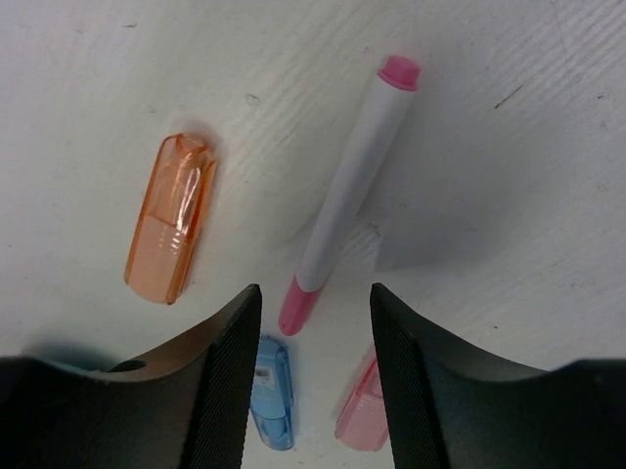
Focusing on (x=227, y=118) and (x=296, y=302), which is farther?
(x=296, y=302)

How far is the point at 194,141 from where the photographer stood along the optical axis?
138 mm

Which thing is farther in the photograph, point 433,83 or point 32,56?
point 32,56

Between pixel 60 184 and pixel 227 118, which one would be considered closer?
pixel 227 118

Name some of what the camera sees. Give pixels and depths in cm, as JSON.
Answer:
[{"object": "pink marker", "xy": [344, 203], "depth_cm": 14.4}, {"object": "light-blue marker", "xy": [271, 393], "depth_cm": 19.5}, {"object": "orange marker", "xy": [168, 219], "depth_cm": 15.2}]

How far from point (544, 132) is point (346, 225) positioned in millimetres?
73

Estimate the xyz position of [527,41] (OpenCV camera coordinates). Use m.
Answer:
(0.059, -0.057, 0.108)

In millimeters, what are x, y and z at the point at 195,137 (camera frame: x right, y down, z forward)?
(-48, -39, 145)

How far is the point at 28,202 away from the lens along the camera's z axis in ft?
0.60

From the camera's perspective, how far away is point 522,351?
165 millimetres

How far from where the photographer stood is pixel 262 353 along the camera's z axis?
185 millimetres

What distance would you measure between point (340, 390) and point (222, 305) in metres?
0.08

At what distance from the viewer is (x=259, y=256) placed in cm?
16.8

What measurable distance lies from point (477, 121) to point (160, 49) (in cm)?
10.9

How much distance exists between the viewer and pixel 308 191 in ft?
0.48

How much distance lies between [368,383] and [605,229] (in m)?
0.12

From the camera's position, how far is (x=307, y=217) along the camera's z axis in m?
0.15

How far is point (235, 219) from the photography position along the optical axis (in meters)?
0.16
